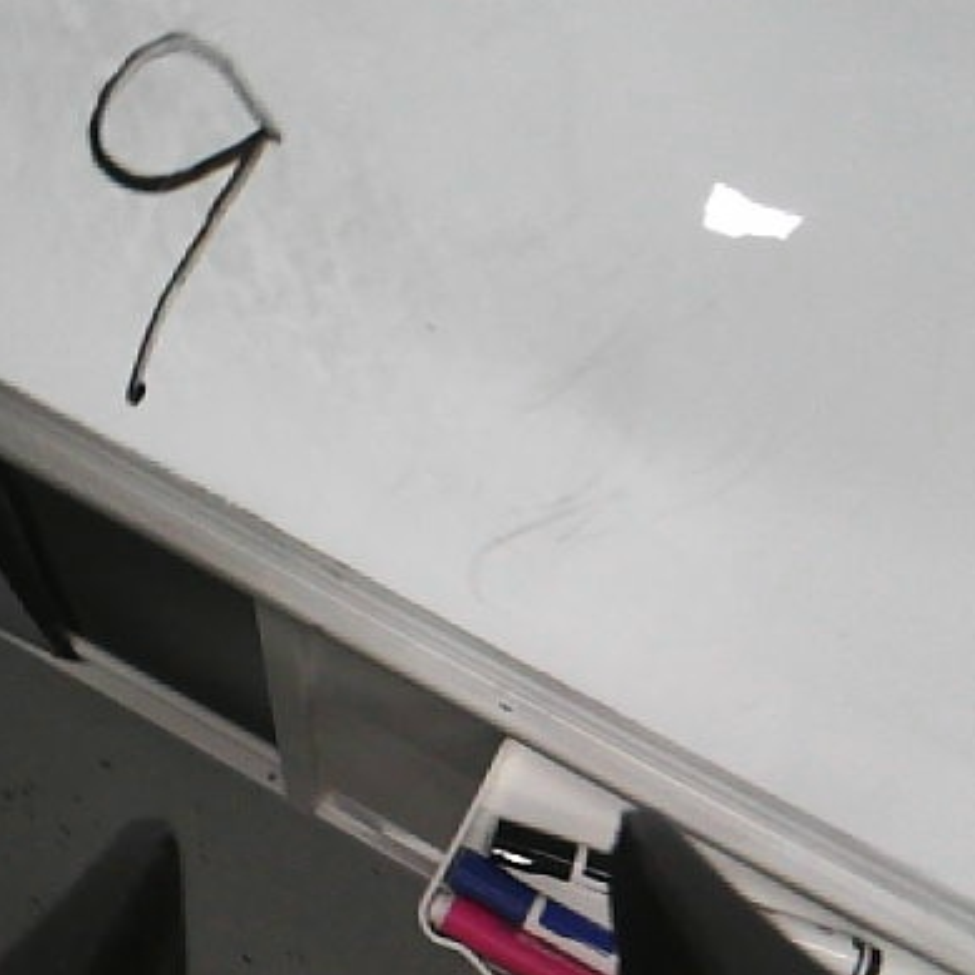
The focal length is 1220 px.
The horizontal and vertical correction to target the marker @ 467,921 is 1.1 inches to the right and 8.0 inches down.
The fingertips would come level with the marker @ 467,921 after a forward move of 10.7 inches.
